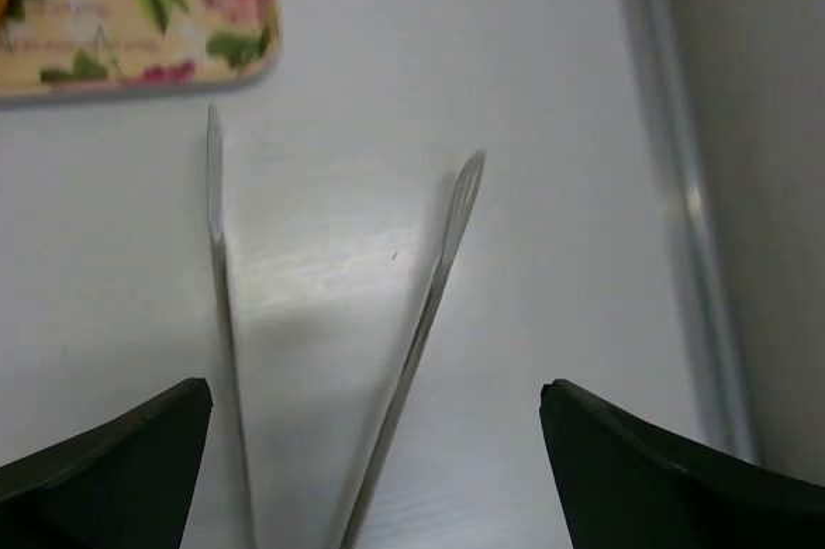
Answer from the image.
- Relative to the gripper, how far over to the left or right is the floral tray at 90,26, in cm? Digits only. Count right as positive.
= -13.0
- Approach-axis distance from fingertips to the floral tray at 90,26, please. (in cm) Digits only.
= 18.2
